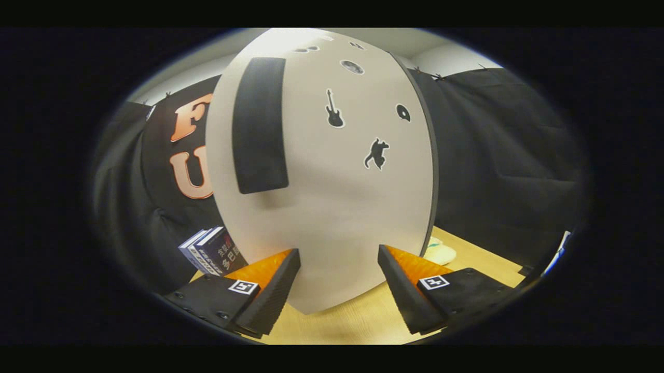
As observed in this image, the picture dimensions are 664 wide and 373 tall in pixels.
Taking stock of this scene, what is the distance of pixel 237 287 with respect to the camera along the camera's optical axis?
0.07 meters

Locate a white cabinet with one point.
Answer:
[332,206]

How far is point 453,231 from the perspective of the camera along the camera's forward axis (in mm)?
980

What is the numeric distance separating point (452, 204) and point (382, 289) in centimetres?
89.1

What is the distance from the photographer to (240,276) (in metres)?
0.09

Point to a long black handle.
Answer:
(260,125)

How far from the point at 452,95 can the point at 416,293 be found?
4.656 ft

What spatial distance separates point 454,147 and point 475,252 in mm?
771

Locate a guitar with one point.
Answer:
[334,109]

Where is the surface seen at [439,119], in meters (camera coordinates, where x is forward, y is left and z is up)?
(0.879, -0.682, 0.564)

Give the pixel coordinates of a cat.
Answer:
(376, 154)

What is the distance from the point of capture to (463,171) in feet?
2.95

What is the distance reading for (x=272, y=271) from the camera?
106mm

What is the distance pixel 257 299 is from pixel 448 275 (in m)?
0.11

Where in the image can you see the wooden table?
(362, 321)

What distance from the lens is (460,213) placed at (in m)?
0.94

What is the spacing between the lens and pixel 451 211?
97.3 cm

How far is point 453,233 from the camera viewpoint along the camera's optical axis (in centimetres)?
98.3

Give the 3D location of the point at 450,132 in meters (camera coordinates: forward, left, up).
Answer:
(0.880, -0.760, 0.463)
